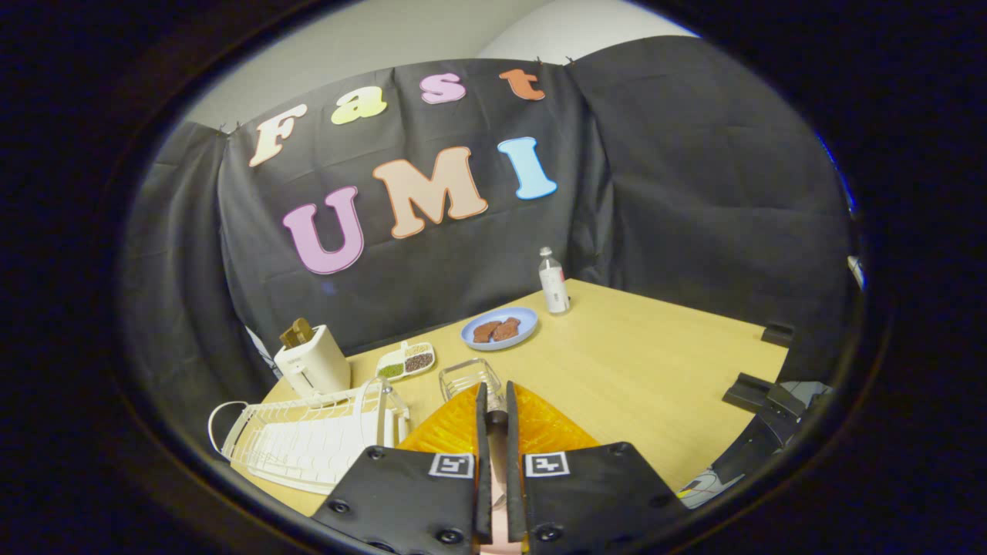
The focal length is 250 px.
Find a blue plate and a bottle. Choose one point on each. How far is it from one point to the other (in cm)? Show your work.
Blue plate: at (519, 313), depth ≈ 71.5 cm
Bottle: at (550, 268), depth ≈ 64.4 cm
Offset across the image ≈ 15.9 cm
Depth offset = 71.5 - 64.4 = 7.1 cm
Total distance = sqrt(offset across the image^2 + depth offset^2) = sqrt(15.9^2 + 7.1^2) = 17.4 cm
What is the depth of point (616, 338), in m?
0.483
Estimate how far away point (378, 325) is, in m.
0.864
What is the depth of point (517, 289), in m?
0.990
